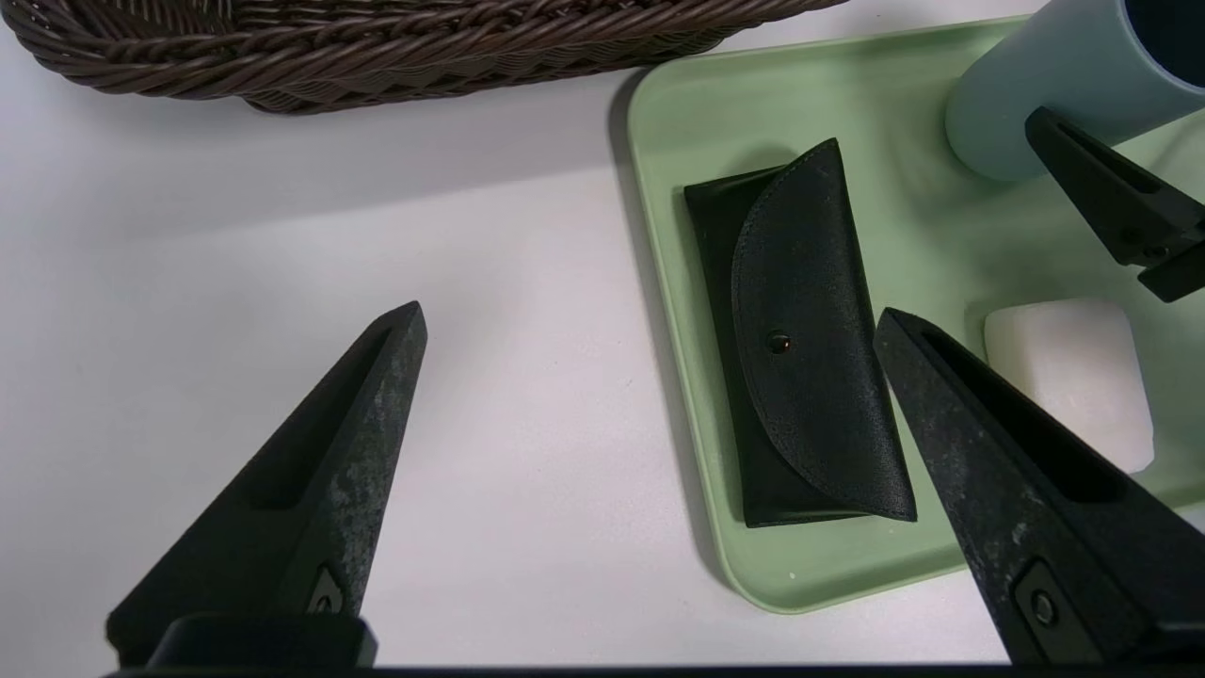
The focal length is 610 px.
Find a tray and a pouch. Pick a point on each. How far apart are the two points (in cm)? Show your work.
Tray: at (846, 564), depth ≈ 28.7 cm
Pouch: at (810, 349), depth ≈ 26.2 cm
Difference in the image plane ≈ 10.6 cm
Depth difference = 28.7 - 26.2 = 2.5 cm
Distance = √(difference in the image plane² + depth difference²) = √(10.6² + 2.5²) = 10.9 cm
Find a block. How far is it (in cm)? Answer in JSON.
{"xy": [1073, 376], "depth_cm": 28.2}
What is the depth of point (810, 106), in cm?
31.5
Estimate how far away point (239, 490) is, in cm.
7.6
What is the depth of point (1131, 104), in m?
0.231
